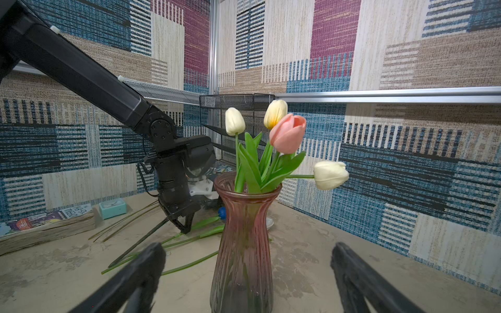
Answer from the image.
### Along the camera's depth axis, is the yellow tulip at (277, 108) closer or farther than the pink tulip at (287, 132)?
farther

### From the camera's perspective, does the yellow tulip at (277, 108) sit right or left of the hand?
right

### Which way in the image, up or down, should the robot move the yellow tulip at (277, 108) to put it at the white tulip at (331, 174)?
down

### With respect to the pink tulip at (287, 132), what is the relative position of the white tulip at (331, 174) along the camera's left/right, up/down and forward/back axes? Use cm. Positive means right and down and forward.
(6.6, 4.5, 4.6)

